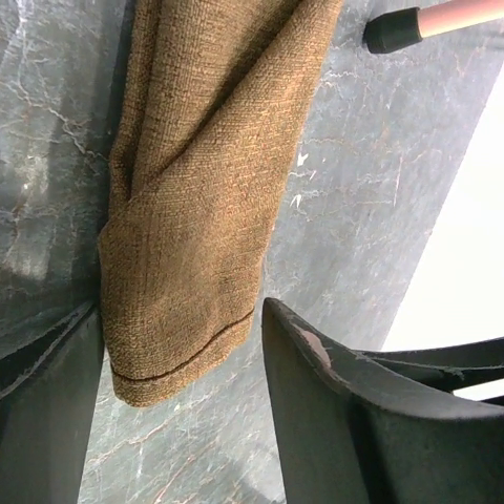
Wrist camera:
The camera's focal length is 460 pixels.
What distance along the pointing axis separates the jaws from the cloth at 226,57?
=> 3.7 cm or so.
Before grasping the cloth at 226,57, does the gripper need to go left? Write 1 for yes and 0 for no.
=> 0
